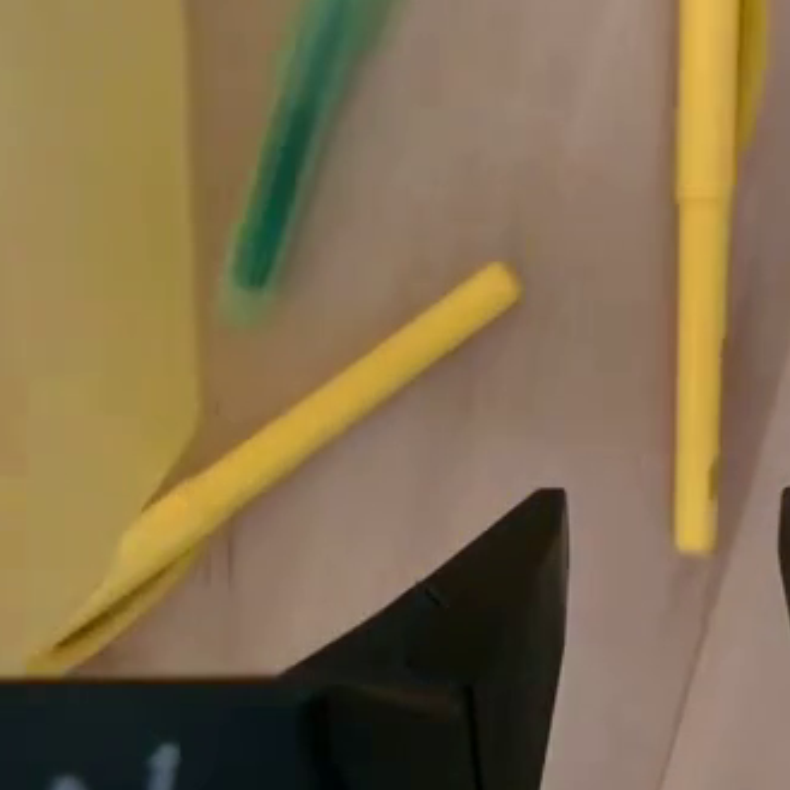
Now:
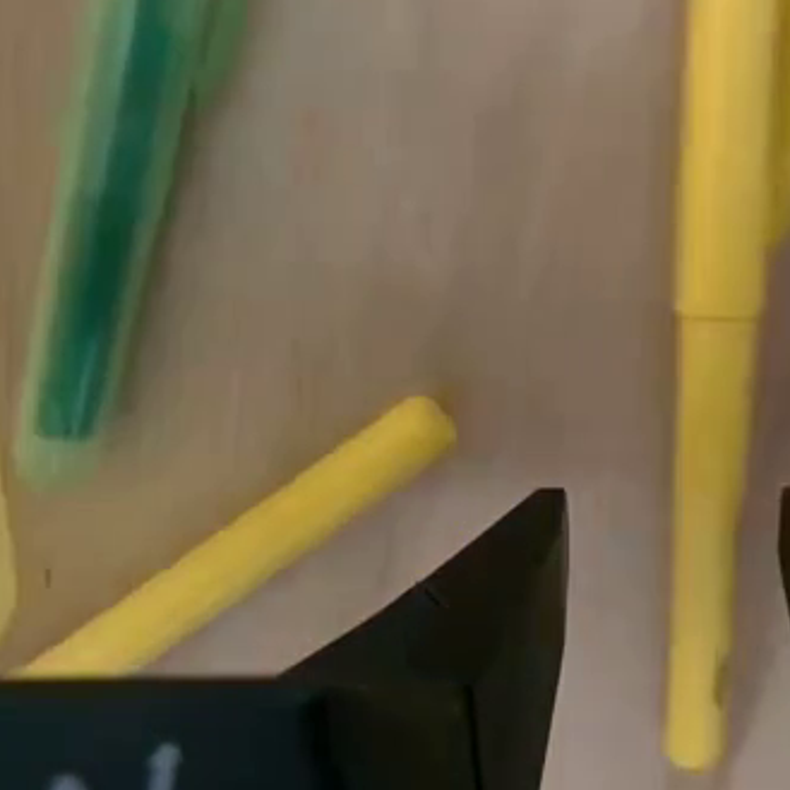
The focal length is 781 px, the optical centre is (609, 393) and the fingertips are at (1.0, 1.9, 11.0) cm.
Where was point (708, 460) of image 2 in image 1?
[700, 304]
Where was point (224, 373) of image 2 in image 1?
[364, 241]
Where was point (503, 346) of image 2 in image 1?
[556, 225]
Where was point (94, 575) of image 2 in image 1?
[254, 402]
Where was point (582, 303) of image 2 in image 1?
[611, 194]
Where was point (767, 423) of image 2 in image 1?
[740, 284]
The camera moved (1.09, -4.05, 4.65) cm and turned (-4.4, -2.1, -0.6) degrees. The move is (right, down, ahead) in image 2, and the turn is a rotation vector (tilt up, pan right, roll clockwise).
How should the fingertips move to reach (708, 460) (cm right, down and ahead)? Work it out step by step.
Same point in image 1: (700, 304)
Lens distortion: small
With the camera's turn undone = (700, 304) rotated by (4.4, 2.1, 0.6) degrees = (732, 243)
Parallax in y = 243 − 460 = -217 px
Pixels from centre = 243 − 393 = -150 px
Depth = (focal length × move down − pixels from centre × move ahead) ÷ parallax = (781 × (-4.05) − (-150) × 4.65) ÷ (-217) = (-3163.05 − (-697.5)) ÷ (-217) = -2465.55 ÷ (-217) = 11.4 cm
Right of the camera = (x − centre x) × depth ÷ focal length = (708 − 609) × 11.4 ÷ 781 = 1.4 cm
Down from the camera = (y − centre y) × depth ÷ focal length = (460 − 393) × 11.4 ÷ 781 = 1.0 cm
Offset = (right, down, depth) − fingertips = (1.4, 1.0, 11.4) − (1.0, 1.9, 11.0) = (0.4, -0.9, 0.4) cm
Is that point where the fingertips would close? maybe
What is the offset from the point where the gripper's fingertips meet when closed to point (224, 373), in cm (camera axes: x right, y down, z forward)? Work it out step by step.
Same point in image 1: (364, 241)
Lens distortion: small
With the camera's turn undone = (364, 241) rotated by (4.4, 2.1, 0.6) degrees = (393, 177)
Parallax in y = 177 − 373 = -196 px
Pixels from centre = 177 − 393 = -216 px
Depth = (focal length × move down − pixels from centre × move ahead) ÷ parallax = (781 × (-4.05) − (-216) × 4.65) ÷ (-196) = (-3163.05 − (-1004.4)) ÷ (-196) = -2158.65 ÷ (-196) = 11.0 cm
Right of the camera = (x − centre x) × depth ÷ focal length = (224 − 609) × 11.0 ÷ 781 = -5.4 cm
Down from the camera = (y − centre y) × depth ÷ focal length = (373 − 393) × 11.0 ÷ 781 = -0.3 cm
Offset = (right, down, depth) − fingertips = (-5.4, -0.3, 11.0) − (1.0, 1.9, 11.0) = (-6.4, -2.2, 0.0) cm
Is that point where the fingertips would close? no
